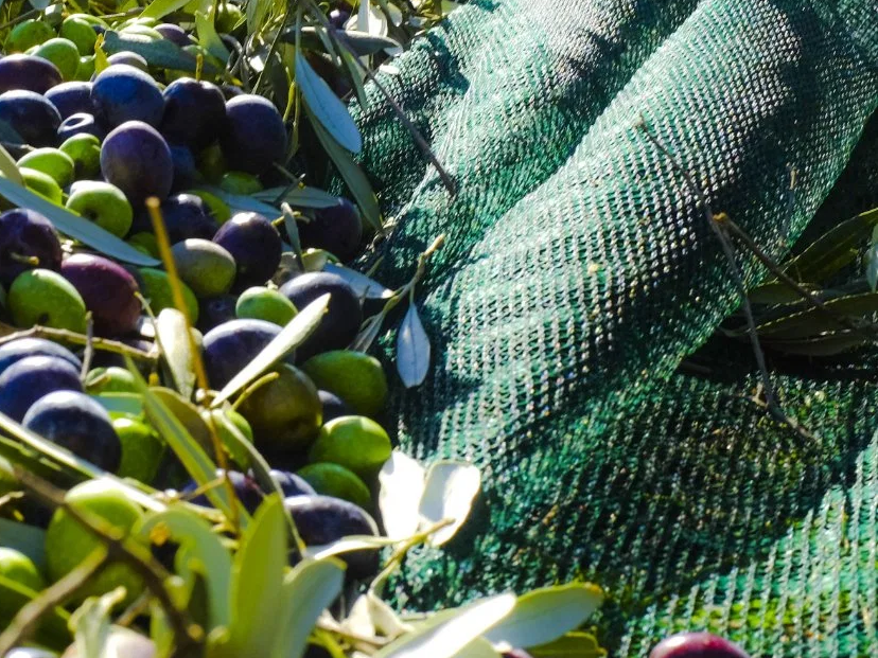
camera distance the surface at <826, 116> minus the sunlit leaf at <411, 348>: 8.0 centimetres
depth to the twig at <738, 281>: 48.0 centimetres
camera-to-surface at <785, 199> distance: 51.8 centimetres
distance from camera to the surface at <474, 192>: 53.1 centimetres
